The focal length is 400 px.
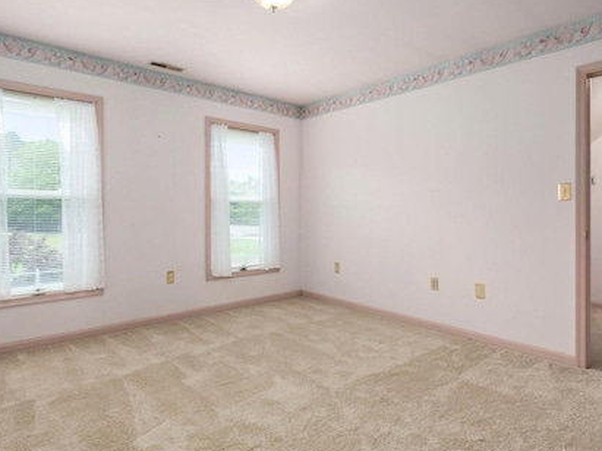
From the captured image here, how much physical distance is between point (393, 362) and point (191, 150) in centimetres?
277

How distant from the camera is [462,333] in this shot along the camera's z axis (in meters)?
3.57

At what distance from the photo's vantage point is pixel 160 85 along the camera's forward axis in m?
3.80

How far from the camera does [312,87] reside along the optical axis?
432cm

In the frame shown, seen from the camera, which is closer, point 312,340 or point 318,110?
point 312,340

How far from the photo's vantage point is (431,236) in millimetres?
3814

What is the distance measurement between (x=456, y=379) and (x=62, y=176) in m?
3.37

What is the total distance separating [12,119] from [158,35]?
4.37ft

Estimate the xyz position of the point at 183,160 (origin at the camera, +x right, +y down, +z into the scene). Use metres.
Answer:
(-1.21, -0.67, 4.01)

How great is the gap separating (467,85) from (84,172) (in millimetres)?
3407

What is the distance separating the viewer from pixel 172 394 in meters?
2.42

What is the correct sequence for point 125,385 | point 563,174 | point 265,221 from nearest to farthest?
point 125,385 → point 563,174 → point 265,221

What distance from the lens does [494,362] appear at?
118 inches

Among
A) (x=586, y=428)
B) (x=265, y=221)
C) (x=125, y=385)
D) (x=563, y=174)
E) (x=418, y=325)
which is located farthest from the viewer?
(x=265, y=221)

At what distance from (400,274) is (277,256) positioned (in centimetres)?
150

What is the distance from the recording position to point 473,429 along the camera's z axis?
6.84ft

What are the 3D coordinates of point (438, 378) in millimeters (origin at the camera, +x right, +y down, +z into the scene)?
(899, 1002, 2702)

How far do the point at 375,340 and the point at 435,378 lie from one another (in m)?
0.79

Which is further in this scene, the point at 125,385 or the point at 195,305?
the point at 195,305

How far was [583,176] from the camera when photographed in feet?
9.46

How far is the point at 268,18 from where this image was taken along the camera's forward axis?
2.73 metres

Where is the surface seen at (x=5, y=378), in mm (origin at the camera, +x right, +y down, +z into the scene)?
(-1957, 1004, 2594)

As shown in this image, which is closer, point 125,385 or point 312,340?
point 125,385
